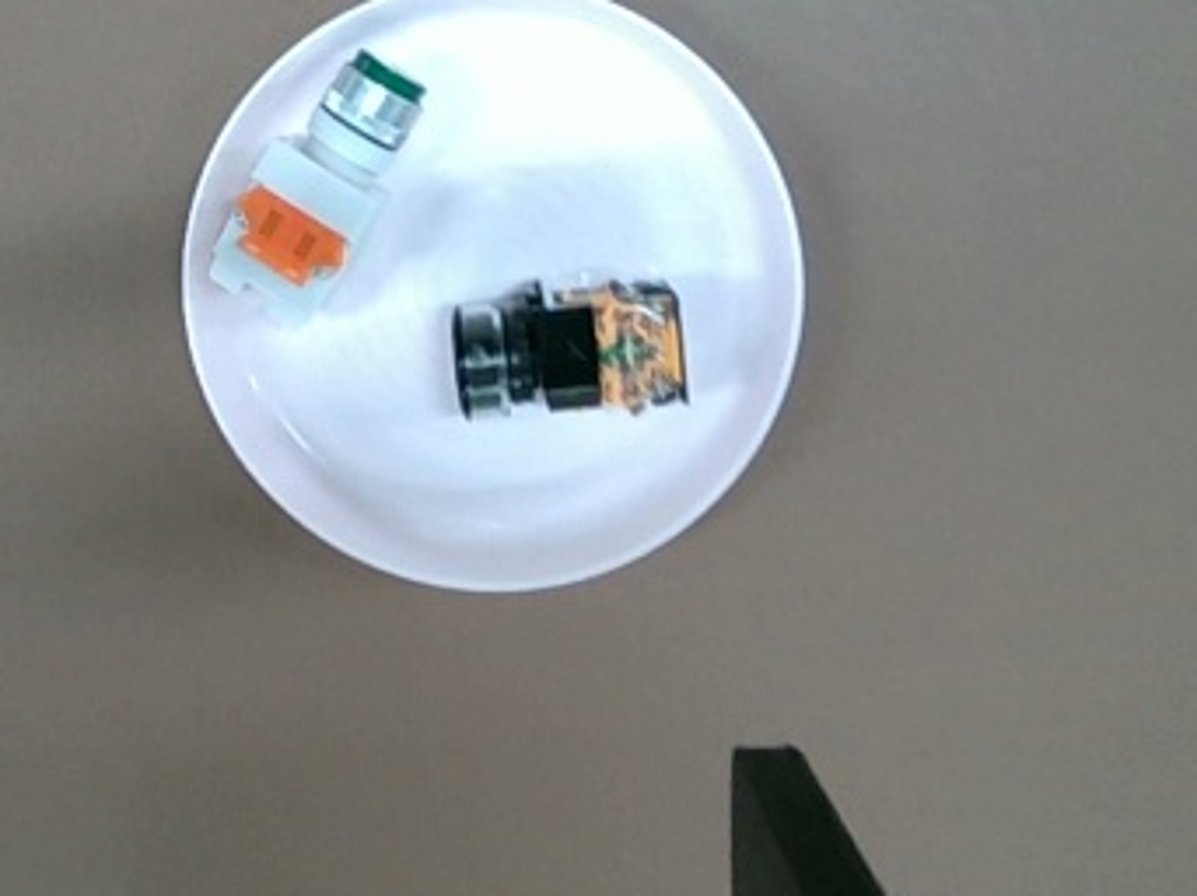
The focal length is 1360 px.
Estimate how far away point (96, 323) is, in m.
0.44
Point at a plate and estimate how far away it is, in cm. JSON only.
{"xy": [579, 152], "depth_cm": 40.8}
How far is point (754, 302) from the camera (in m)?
0.40
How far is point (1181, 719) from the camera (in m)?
0.42
